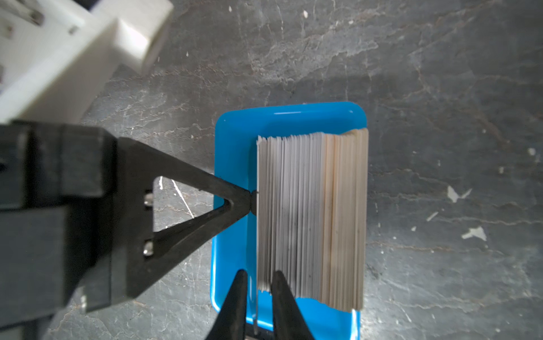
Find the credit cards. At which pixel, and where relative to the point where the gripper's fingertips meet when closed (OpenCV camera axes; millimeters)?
(308,205), offset (28, -32, 10)

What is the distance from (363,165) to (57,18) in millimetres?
146

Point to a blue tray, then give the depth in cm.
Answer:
(235,132), 14.0 cm

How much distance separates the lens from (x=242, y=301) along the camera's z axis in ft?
0.24

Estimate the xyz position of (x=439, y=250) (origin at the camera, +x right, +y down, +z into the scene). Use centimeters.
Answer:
(11.7, 4.8, 12.3)

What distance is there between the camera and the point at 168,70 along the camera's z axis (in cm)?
20.5

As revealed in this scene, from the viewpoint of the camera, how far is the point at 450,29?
0.12 m

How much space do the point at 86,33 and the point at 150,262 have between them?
94 millimetres

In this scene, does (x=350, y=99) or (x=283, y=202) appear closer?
(x=283, y=202)

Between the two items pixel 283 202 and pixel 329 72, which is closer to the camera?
pixel 283 202

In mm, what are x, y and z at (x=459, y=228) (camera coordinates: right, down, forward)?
(126, 34, 120)

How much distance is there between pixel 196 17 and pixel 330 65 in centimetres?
14.4

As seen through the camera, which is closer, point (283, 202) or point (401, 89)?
point (283, 202)

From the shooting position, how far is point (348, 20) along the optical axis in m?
0.14

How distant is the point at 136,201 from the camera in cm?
8.3

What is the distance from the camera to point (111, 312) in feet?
0.77

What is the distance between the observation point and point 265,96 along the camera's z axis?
16.6 centimetres

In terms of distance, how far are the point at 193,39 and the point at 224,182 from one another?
0.16 metres

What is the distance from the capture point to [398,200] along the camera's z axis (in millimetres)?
131
